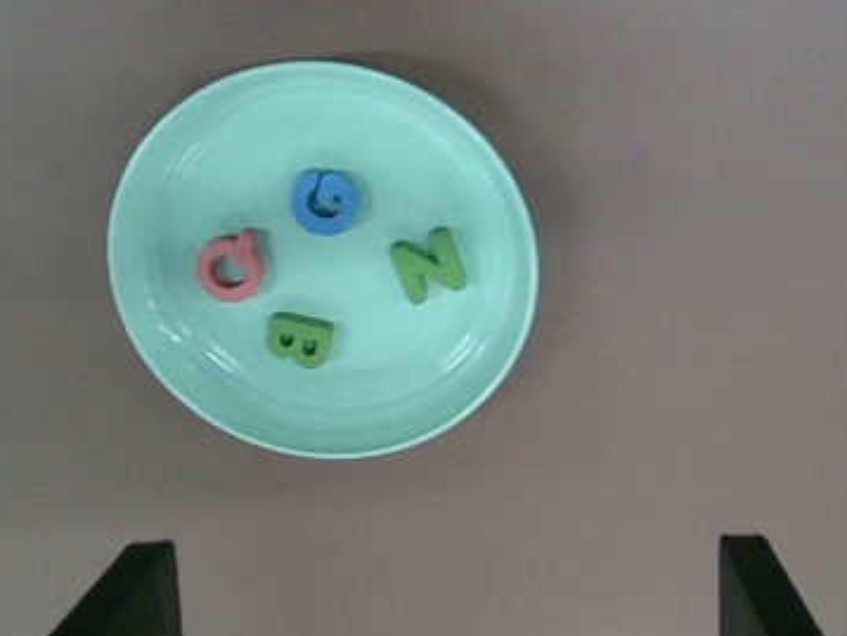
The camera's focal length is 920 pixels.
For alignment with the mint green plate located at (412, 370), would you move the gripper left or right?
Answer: left
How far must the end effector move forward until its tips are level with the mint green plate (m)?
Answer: It's 0.291 meters.
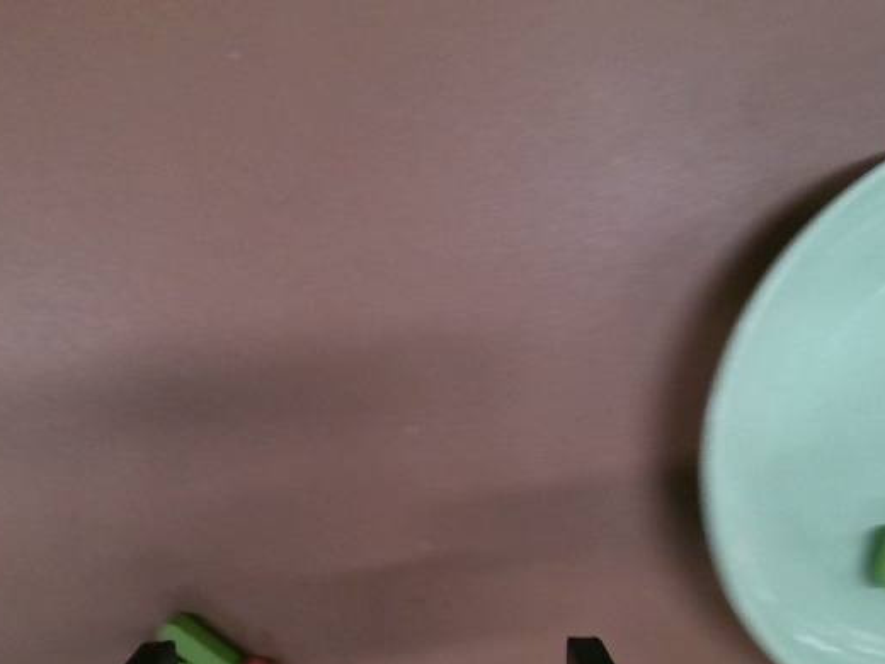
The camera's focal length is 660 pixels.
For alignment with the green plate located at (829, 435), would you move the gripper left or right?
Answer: right
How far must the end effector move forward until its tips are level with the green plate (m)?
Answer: It's 0.054 meters.
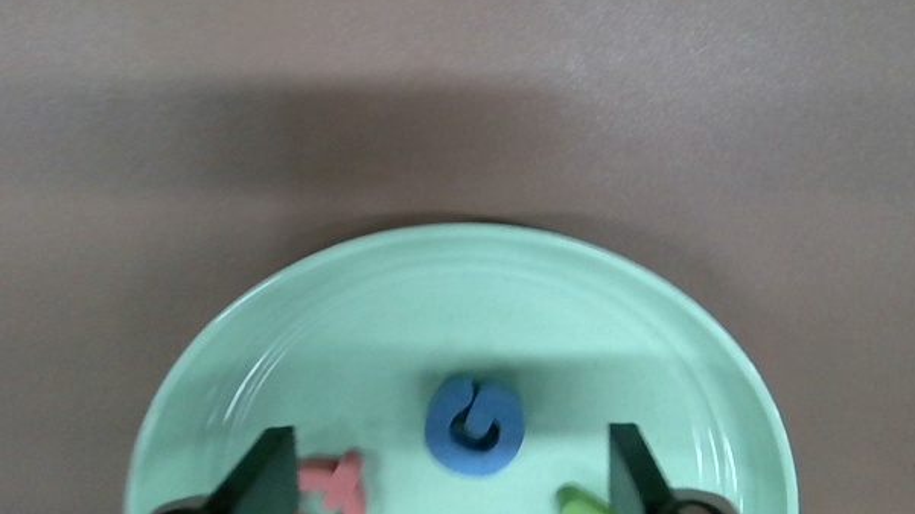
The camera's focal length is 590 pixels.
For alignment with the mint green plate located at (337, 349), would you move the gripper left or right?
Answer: left
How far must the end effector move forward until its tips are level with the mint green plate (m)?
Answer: It's 0.018 meters.
